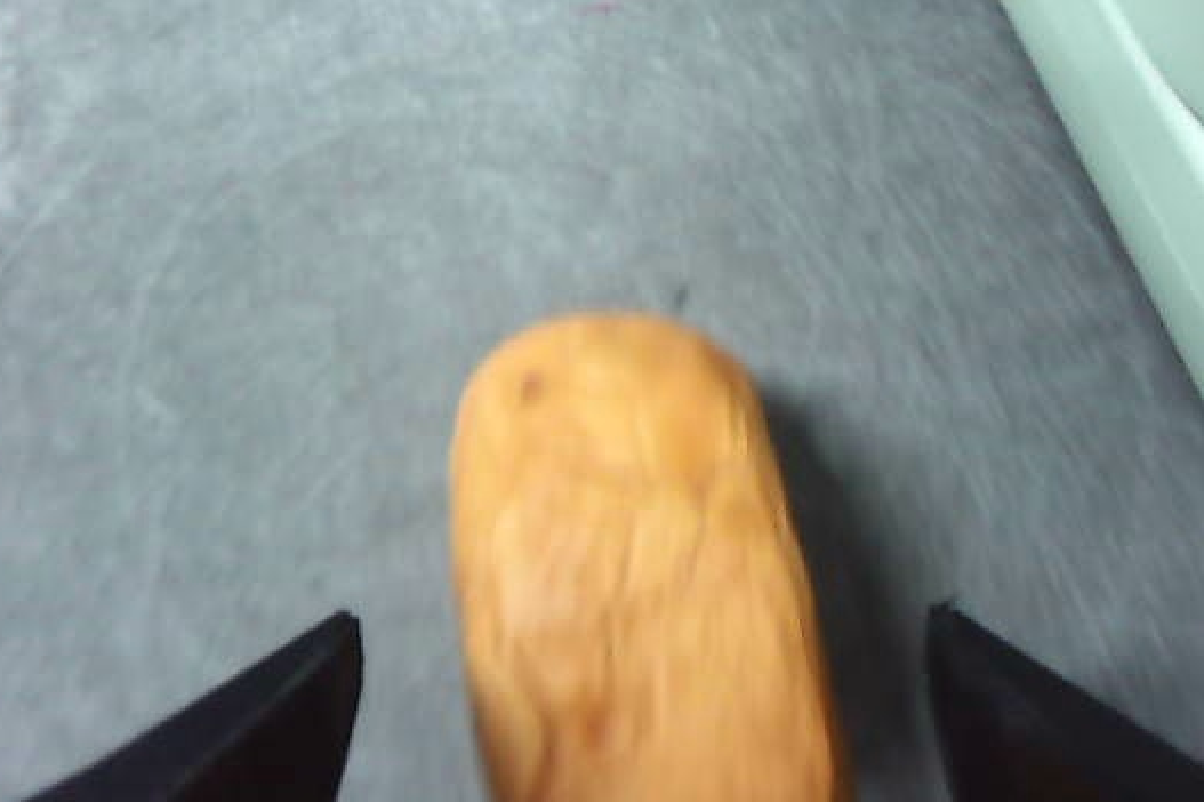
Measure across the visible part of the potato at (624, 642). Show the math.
Physical size ≈ 4.4 cm
Edge pixels: (467, 669), (814, 610)
Apparent size = √((814 - 467)² + (669 - 610)²) = 352 px
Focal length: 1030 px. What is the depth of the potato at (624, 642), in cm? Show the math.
Depth = focal length · physical size / apparent size = 1030 · 4.4 / 352 = 12.9 cm
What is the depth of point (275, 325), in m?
0.199
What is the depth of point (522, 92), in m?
0.211
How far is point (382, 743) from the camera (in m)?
0.170
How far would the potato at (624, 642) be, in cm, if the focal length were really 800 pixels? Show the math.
Depth = focal length · physical size / apparent size = 800 · 4.4 / 352 = 10.0 cm
